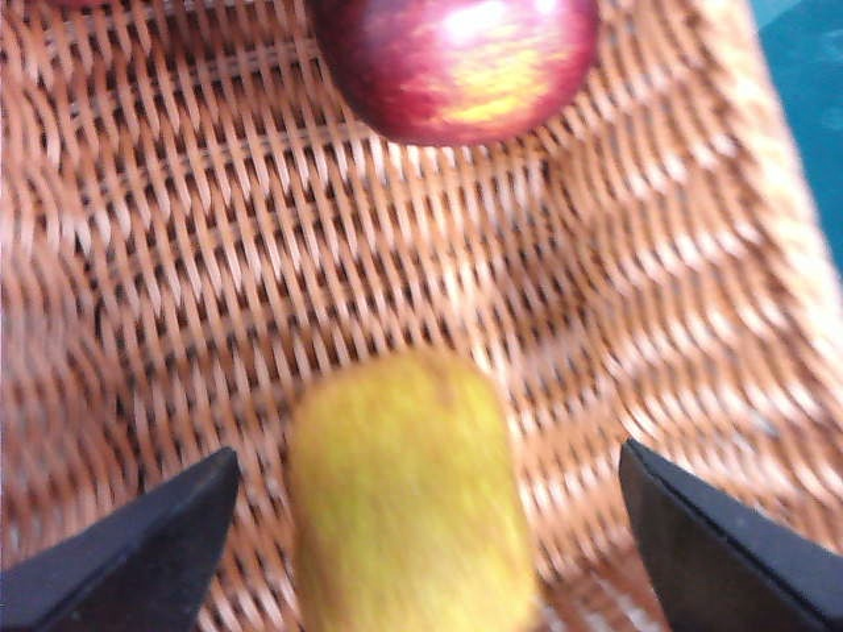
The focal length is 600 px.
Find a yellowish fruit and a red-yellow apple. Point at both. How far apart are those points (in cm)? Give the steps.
Yellowish fruit: pixel (410, 495), depth ≈ 11.6 cm
Red-yellow apple: pixel (456, 59), depth ≈ 12.5 cm
Offset in the image plane ≈ 8.9 cm
Depth offset = 12.5 - 11.6 = 0.9 cm
Total distance = sqrt(offset in the image plane^2 + depth offset^2) = sqrt(8.9^2 + 0.9^2) = 8.9 cm
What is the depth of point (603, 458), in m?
0.176
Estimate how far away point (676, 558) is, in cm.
9.9
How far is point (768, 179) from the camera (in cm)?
13.2
